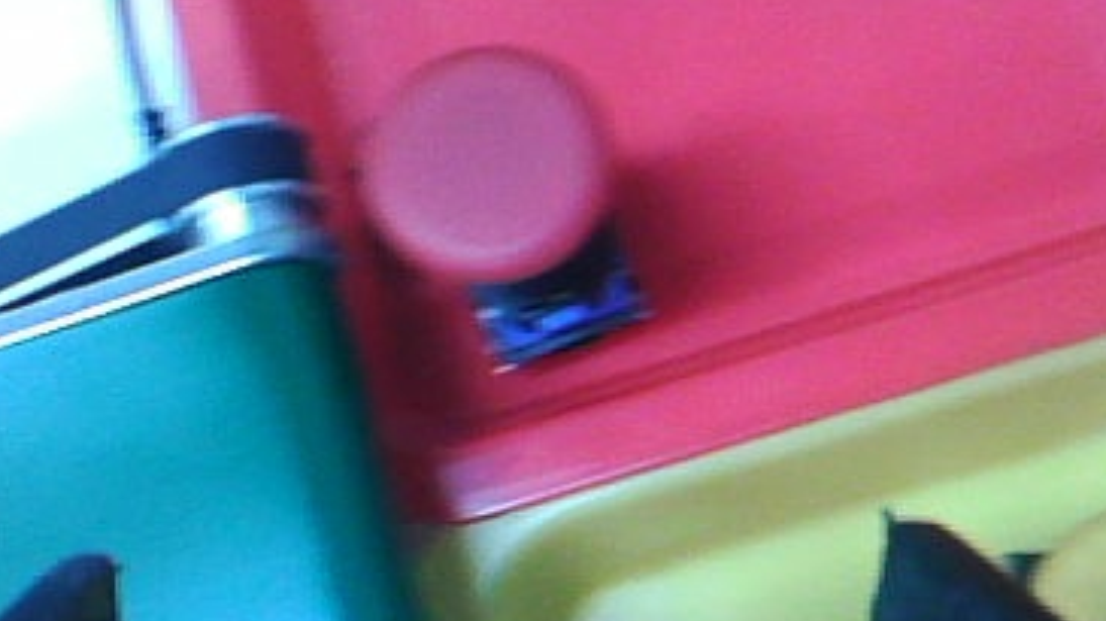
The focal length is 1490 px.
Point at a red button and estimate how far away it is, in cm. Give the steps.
Location: (483, 162)
Edges: (362, 165), (607, 165)
Apparent span = 607 - 362 = 245 px
Actual span ≈ 3.8 cm
Depth = focal length · actual span / apparent span = 1490 · 3.8 / 245 = 23.1 cm
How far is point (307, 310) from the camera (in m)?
0.236
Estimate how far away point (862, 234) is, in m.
0.291
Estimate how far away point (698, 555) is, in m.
0.278
